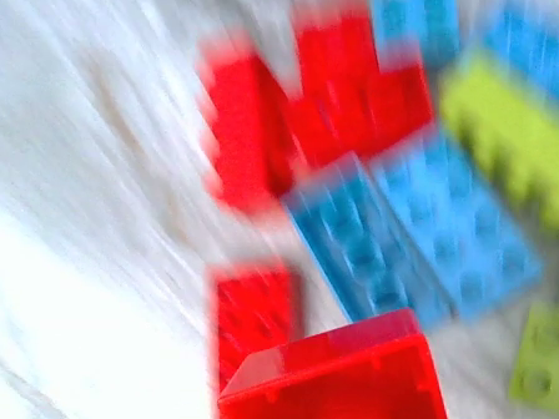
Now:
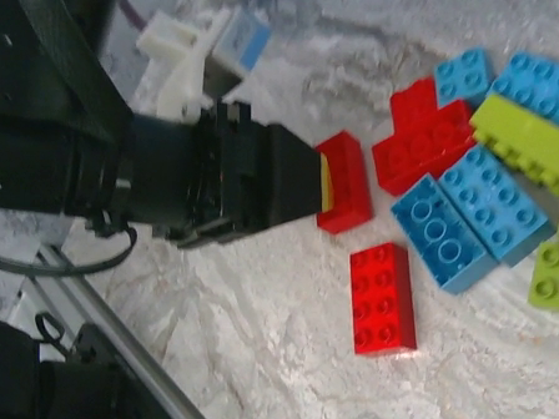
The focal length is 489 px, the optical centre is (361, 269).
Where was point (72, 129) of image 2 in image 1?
moved
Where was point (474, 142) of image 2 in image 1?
[436, 127]
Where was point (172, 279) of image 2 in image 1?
out of view
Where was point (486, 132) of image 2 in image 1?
[461, 116]
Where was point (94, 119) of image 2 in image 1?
moved
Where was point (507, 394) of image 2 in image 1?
out of view
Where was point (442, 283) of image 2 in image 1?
hidden
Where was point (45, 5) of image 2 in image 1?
moved
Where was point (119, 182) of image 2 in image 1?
moved
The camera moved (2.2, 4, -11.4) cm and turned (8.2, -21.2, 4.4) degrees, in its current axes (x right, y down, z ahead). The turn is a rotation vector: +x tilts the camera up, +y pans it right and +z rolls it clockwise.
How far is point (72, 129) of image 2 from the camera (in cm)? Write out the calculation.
In image 1: it moved, so can't triangulate
Depth by eye ≈ 20.5 cm
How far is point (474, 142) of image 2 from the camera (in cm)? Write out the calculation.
In image 1: (436, 127)
Lens distortion: small
Without the rotation = (436, 127) rotated by (-8.2, 21.2, -4.4) degrees = (626, 174)
Parallax in x = 626 − 474 = 152 px
Pixels from centre = 626 − 361 = 265 px
Depth = (focal length × move right − pixels from centre × move ahead) ÷ parallax = (489 × 2.2 − 265 × (-11.4)) ÷ 152 = (1075.8 − (-3021)) ÷ 152 = 4096.8 ÷ 152 = 27.0 cm
